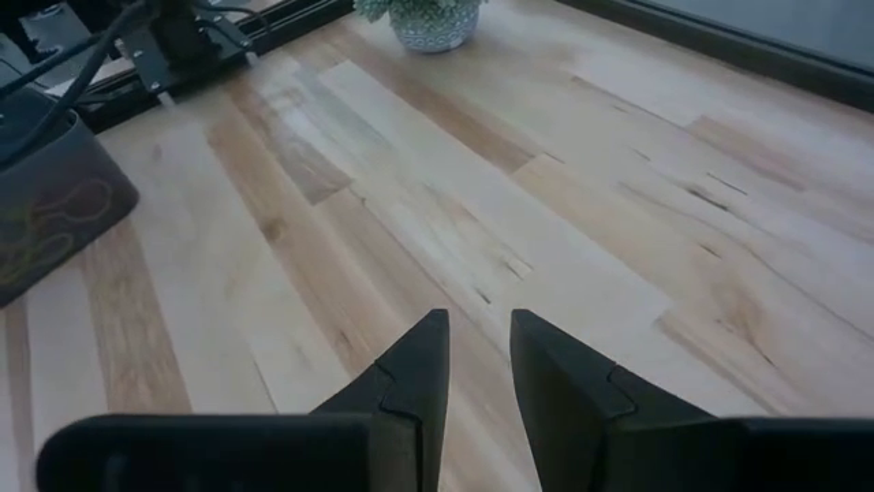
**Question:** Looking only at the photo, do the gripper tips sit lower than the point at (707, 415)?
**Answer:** no

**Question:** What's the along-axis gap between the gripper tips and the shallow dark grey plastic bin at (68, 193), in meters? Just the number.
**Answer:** 0.237

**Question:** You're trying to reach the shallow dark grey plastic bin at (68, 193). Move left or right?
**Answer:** left

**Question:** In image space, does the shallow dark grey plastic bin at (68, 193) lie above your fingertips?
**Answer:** yes

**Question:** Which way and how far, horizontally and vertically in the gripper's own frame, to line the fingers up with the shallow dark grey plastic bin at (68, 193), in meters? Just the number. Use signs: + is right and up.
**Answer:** [-0.298, -0.024]

